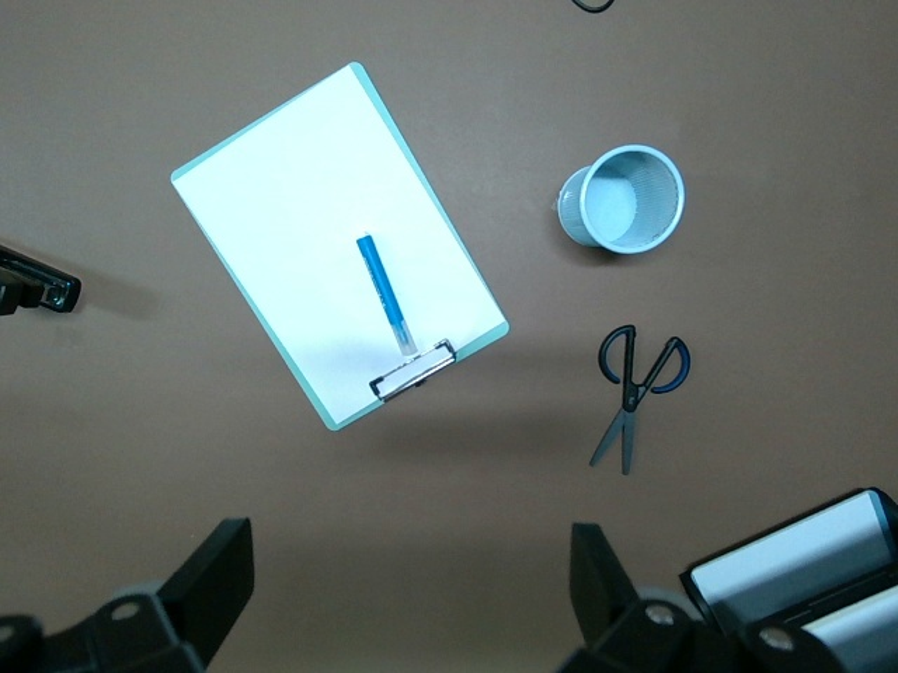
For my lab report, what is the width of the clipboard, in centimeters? 22.2 centimeters
